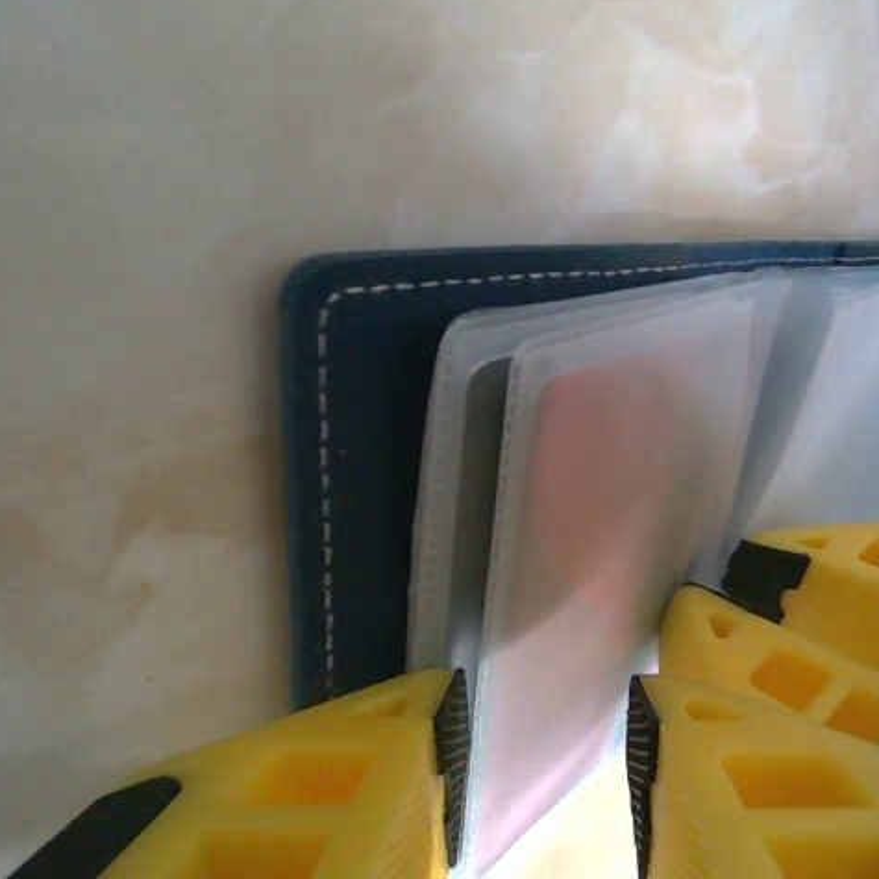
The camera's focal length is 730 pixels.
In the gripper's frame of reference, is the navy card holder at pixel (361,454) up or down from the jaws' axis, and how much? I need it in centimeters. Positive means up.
+3.6
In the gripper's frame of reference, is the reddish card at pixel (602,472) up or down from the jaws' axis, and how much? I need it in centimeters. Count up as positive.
+2.5
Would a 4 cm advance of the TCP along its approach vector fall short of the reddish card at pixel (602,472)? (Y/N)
N
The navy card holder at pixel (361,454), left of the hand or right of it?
left
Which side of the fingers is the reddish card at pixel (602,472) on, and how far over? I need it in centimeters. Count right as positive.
+0.7
